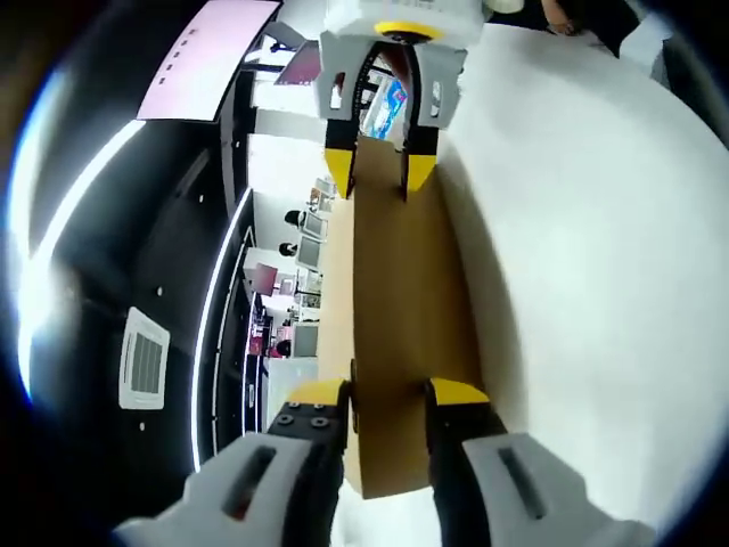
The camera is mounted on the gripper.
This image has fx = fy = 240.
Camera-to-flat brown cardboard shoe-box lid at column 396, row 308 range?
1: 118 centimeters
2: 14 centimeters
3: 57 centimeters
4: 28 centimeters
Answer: 2
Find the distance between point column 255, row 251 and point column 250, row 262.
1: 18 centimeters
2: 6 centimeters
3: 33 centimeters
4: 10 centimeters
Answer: 3
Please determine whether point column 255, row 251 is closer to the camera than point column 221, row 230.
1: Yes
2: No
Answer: 2
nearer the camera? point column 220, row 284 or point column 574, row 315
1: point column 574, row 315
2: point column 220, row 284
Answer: 1
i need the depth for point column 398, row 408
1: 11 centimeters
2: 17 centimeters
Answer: 1
